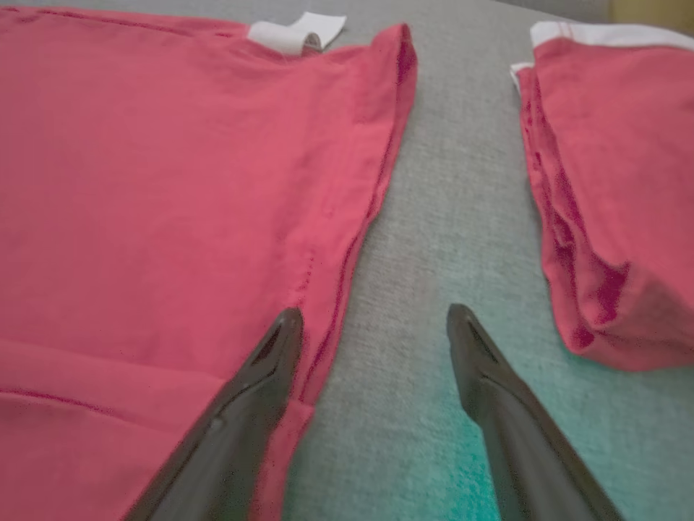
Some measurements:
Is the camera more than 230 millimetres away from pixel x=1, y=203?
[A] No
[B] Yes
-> A
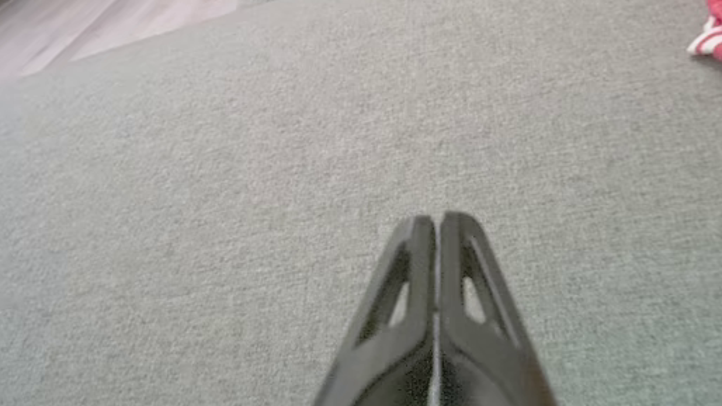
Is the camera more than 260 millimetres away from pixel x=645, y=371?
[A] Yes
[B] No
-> B
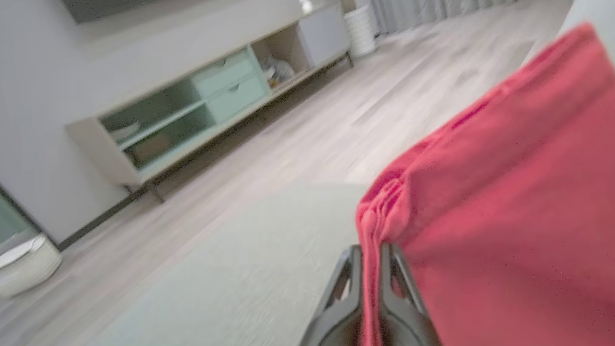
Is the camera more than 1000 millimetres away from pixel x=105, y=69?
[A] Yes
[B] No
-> A
